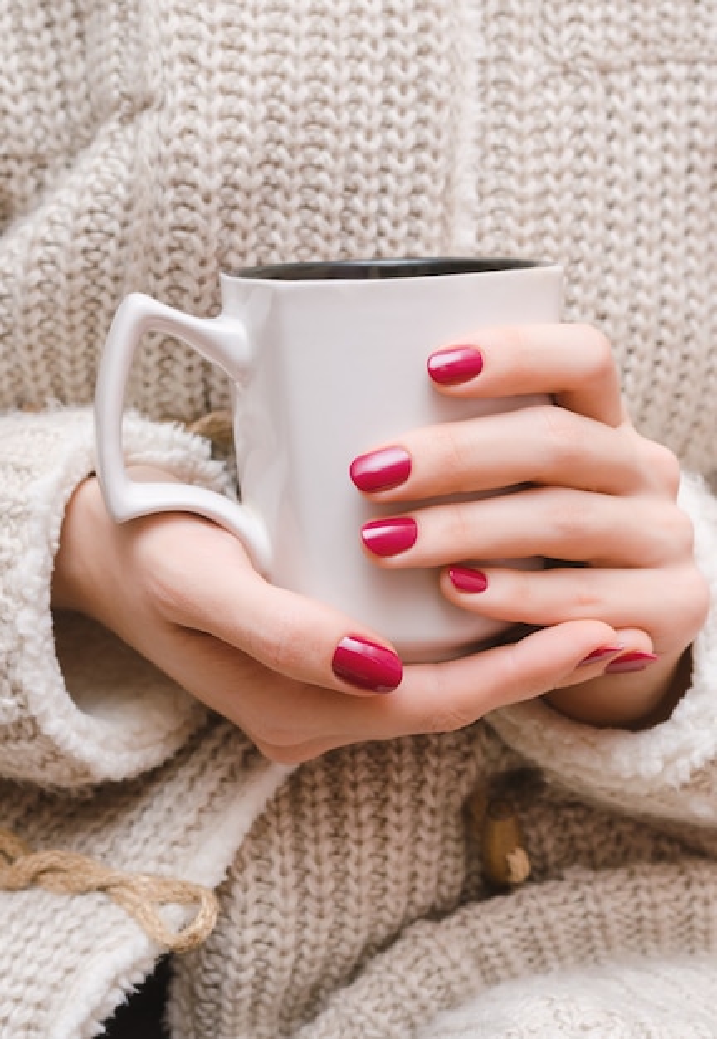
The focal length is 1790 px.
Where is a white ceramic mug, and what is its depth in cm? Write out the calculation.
Location: (326, 417)
Endpoints: (259, 566), (399, 261)
Apparent size = √((399 - 259)² + (566 - 261)²) = 336 px
Physical size ≈ 8.5 cm
Distance from the camera = focal length · physical size / apparent size = 1790 · 8.5 / 336 = 45.3 cm
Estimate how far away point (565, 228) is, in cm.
58.5
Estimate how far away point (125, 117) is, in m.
0.571
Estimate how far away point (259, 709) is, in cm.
49.3
